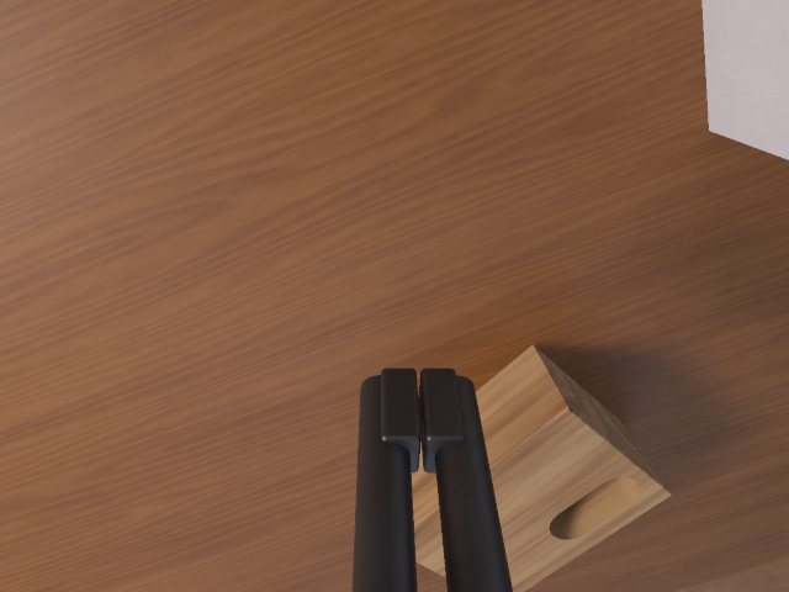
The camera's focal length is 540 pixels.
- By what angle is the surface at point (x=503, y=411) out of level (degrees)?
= 90
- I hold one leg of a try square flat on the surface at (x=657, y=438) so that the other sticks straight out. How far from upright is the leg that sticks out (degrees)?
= 0
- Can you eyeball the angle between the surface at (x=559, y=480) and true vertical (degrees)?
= 90
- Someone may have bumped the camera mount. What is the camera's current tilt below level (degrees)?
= 60
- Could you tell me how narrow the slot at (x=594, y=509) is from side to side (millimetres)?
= 19
